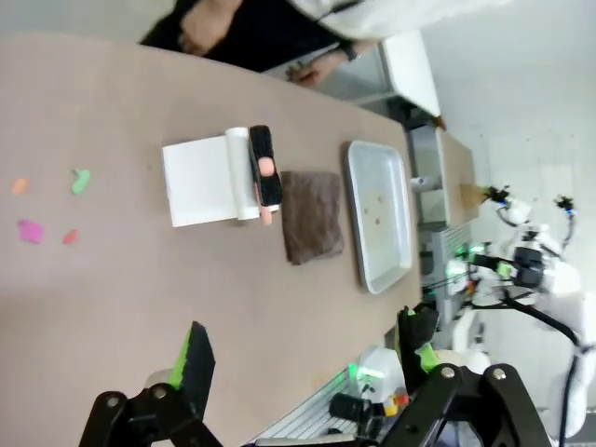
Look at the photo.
Query: camera-to-point (524, 165) minus camera-to-point (191, 273) in inches?
Result: 112.3 inches.
Query: Can you see whether point (342, 259) or point (376, 270) is farther from the camera?
Result: Point (376, 270).
Query: Estimate the distance from the camera to point (397, 369). Give it in inches.
Result: 38.4 inches.
Query: In this image, which is closer: point (196, 236) or point (541, 147)?
Result: Point (196, 236).
Query: distance from point (397, 369) to point (376, 270) in inches?
Result: 14.6 inches.
Query: How far would I have to move to get from point (541, 147) to point (191, 273) in a straight line in inches?
Result: 161.5 inches.
